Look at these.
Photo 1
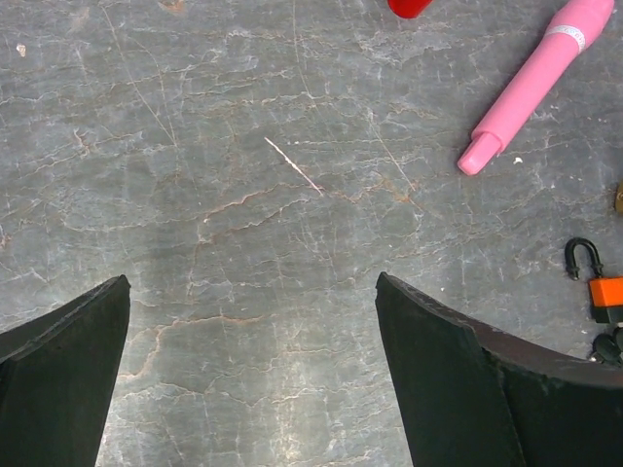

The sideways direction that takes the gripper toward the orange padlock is right.
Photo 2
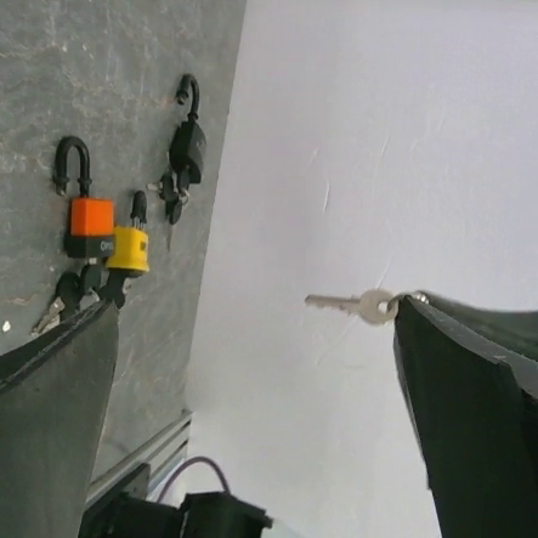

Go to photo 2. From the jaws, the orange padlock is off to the left as seen in the photo.
